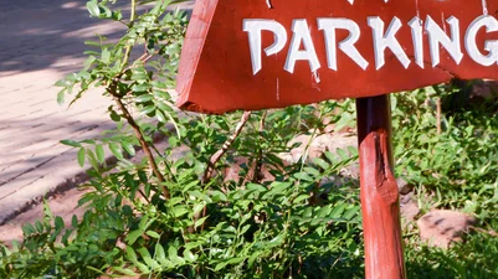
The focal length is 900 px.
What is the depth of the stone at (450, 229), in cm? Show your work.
Edge pixels: (416, 221), (473, 226)
True size ≈ 24.8 cm
Apparent size = √((473 − 416)² + (226 − 221)²) = 57 px
Depth = focal length × true size / apparent size = 900 × 24.8 / 57 = 391.6 cm
